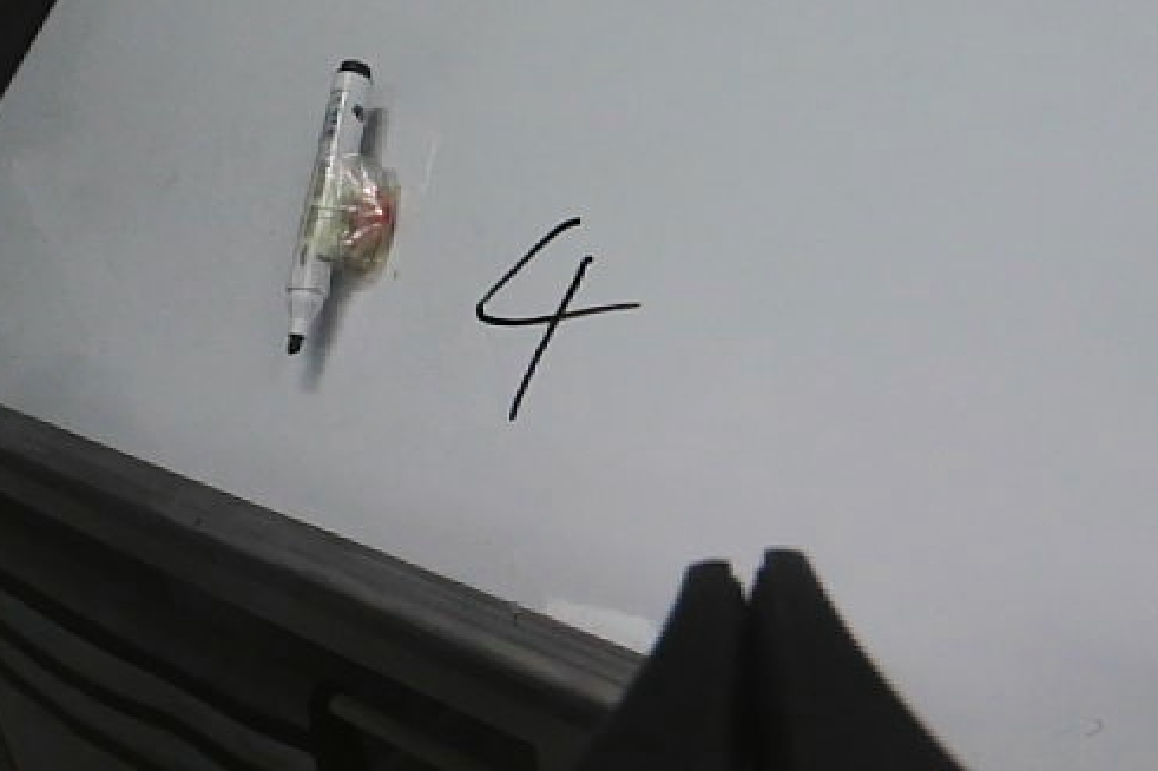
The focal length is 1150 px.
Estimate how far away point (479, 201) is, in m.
0.466
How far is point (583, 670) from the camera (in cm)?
35.9
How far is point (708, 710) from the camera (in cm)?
8.4
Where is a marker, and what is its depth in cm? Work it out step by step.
Position in the image: (324, 220)
Endpoints: (293, 353), (360, 61)
Span in the image = sqrt((360 - 293)^2 + (353 - 61)^2) = 300 px
True span ≈ 13.1 cm
Distance = focal length * true span / span in the image = 1150 * 13.1 / 300 = 50.2 cm
